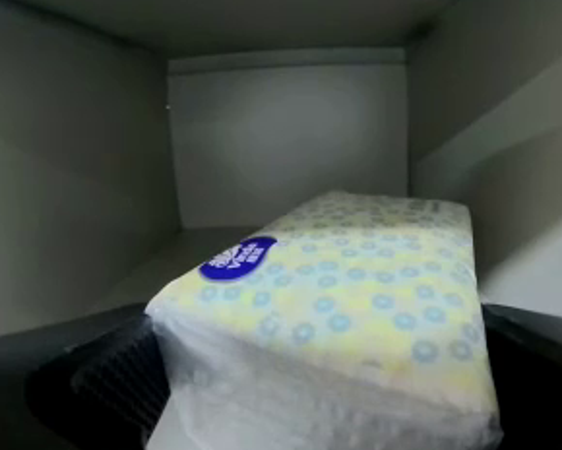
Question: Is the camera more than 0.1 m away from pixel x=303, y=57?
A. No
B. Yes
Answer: B.

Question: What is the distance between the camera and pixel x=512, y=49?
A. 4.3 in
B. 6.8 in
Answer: A.

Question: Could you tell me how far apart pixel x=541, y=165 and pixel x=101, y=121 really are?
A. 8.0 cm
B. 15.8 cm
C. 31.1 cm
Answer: C.

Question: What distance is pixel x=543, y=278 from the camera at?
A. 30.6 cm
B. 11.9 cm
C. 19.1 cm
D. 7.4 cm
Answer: B.

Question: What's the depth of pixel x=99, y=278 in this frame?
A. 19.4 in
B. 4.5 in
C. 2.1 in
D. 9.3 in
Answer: D.

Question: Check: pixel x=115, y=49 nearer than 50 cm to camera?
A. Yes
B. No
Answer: A.

